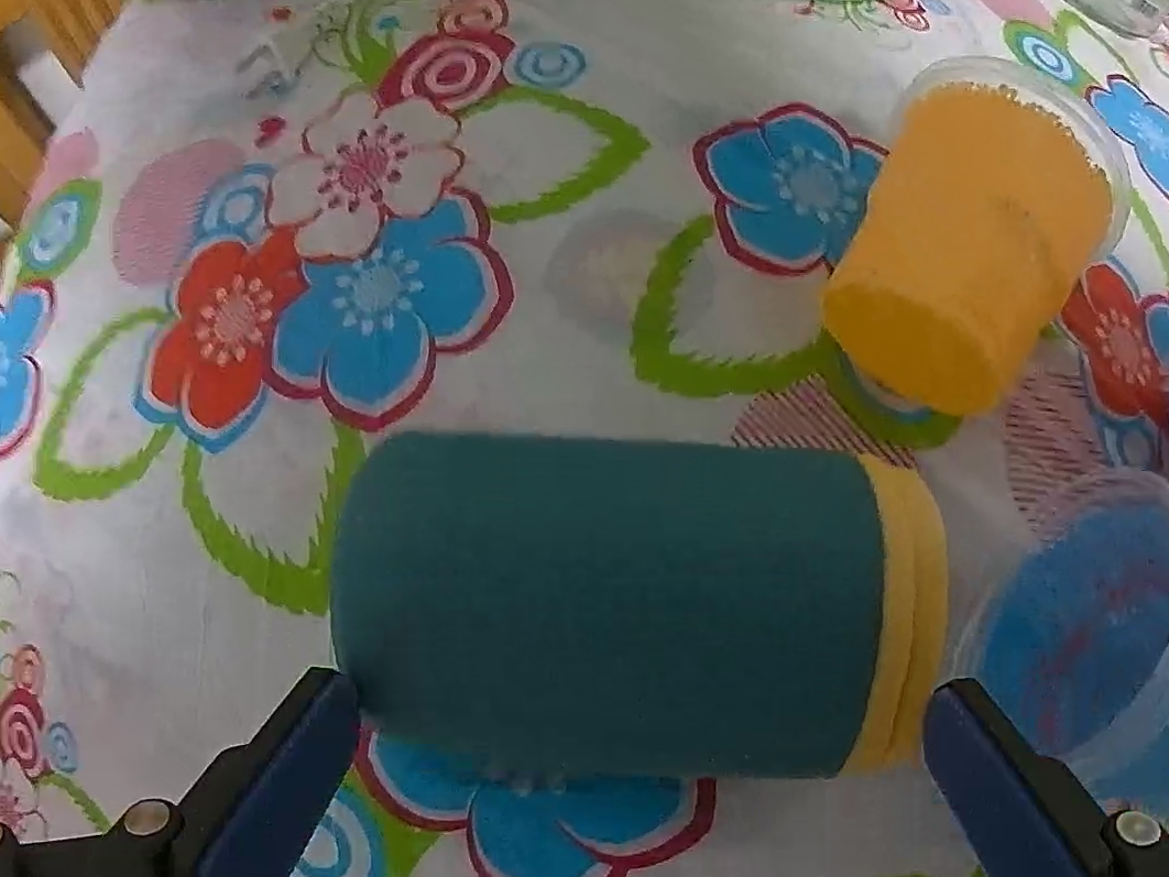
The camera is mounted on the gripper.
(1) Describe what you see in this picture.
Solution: A rounded dark teal object with a yellow layered edge lies between two gripper fingers on a floral cloth, with an orange cup-shaped container and a clear container with something blue nearby.
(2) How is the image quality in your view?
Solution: Somewhat soft and grainy
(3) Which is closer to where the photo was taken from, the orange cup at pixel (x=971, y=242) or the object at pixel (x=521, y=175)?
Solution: The orange cup
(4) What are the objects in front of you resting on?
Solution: They are resting on a white cloth printed with colourful flowers and leaves.
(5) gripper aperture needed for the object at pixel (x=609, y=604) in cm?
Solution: Roughly 6.5cm
